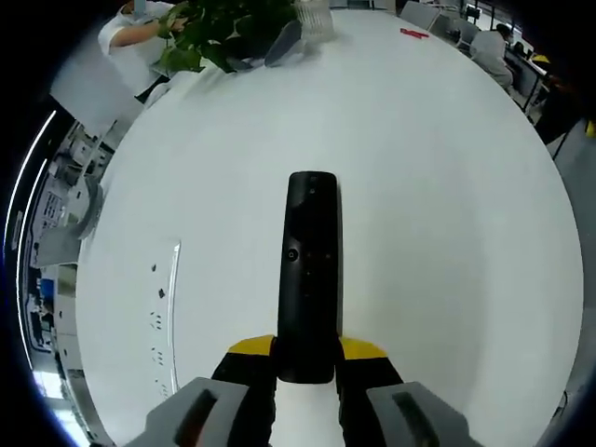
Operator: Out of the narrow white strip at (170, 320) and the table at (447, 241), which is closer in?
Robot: table
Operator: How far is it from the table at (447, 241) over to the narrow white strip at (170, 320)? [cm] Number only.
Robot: 27.3
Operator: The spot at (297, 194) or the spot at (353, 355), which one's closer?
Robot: spot at (353, 355)
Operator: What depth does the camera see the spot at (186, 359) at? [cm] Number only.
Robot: 14.3
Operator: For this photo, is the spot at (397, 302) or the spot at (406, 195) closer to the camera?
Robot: spot at (397, 302)
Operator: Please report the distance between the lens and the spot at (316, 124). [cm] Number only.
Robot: 19.0
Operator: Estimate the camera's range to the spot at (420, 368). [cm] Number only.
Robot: 10.7
